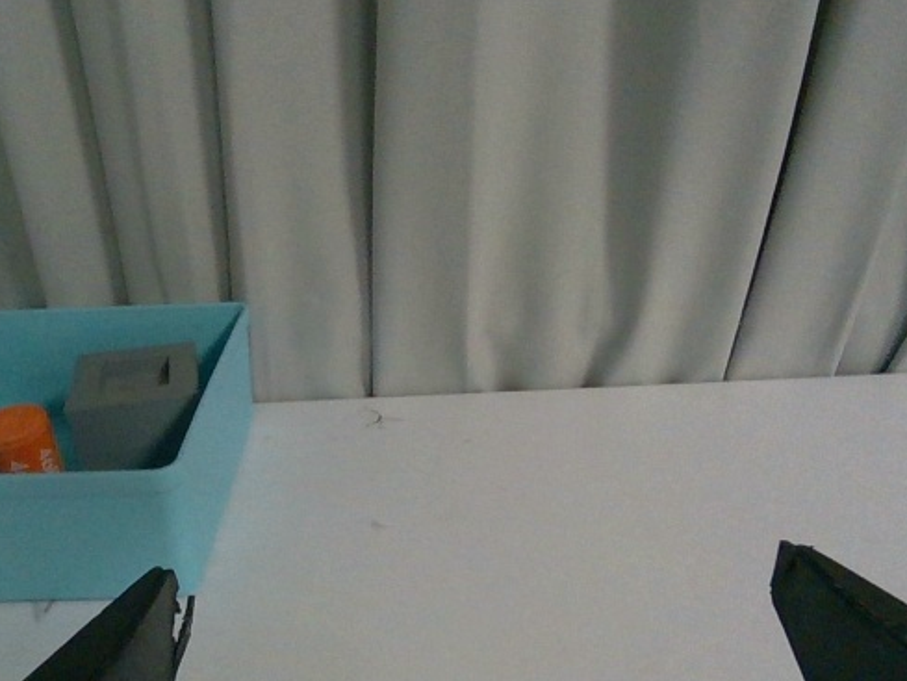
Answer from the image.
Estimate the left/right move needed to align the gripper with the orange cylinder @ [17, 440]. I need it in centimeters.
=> It comes to 25 cm left.
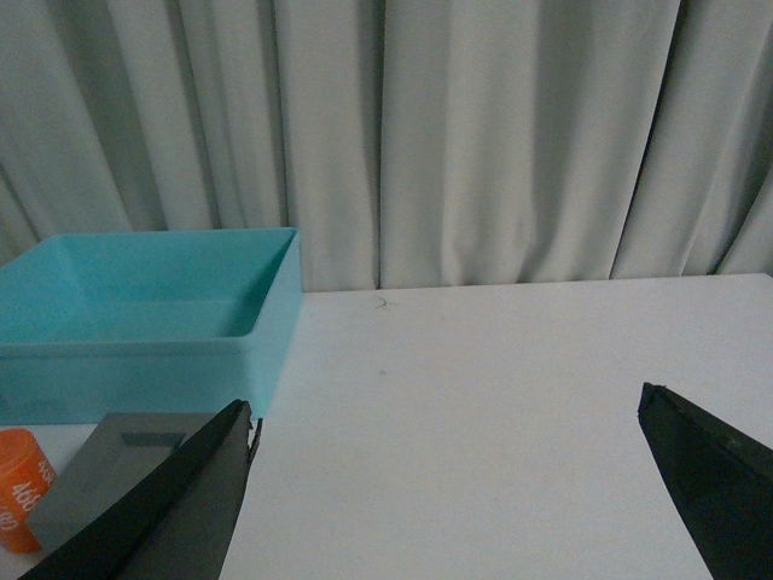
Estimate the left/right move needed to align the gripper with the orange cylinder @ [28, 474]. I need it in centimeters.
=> It comes to 26 cm left.
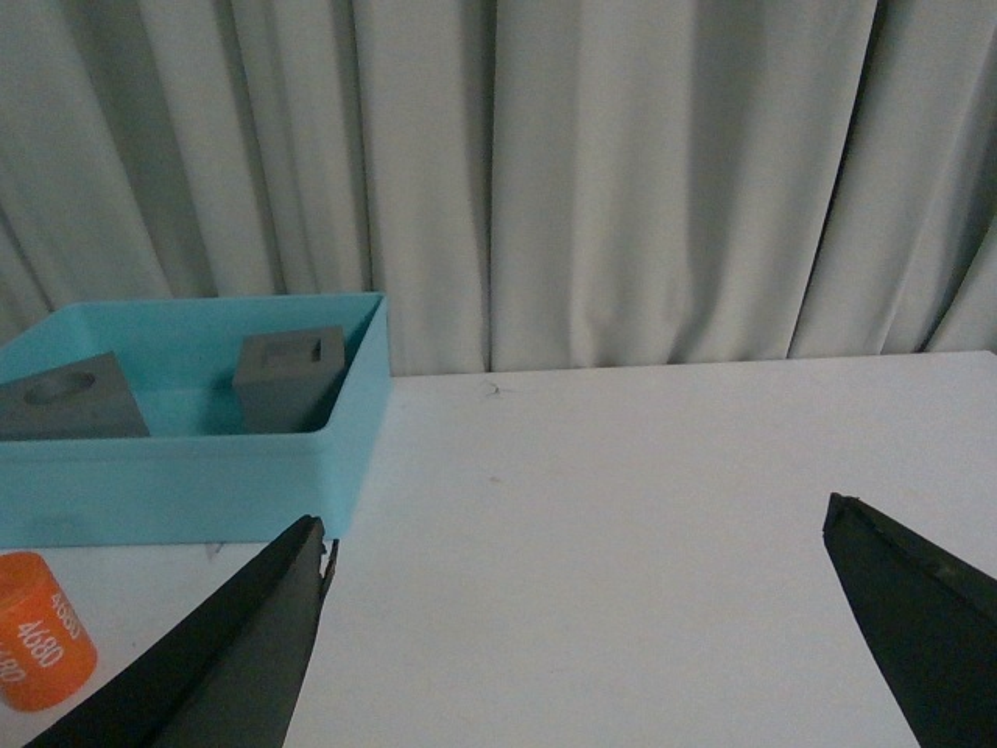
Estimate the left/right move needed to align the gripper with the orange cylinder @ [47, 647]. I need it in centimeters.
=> It comes to 26 cm left.
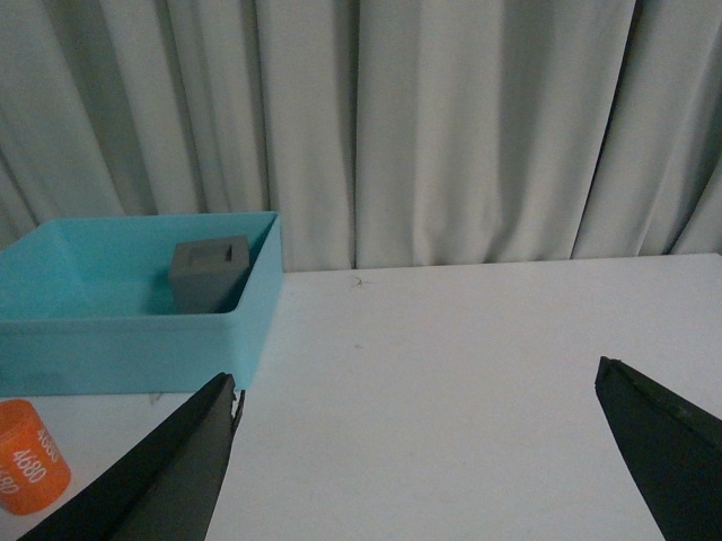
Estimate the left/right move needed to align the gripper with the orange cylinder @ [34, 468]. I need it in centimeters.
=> It comes to 26 cm left.
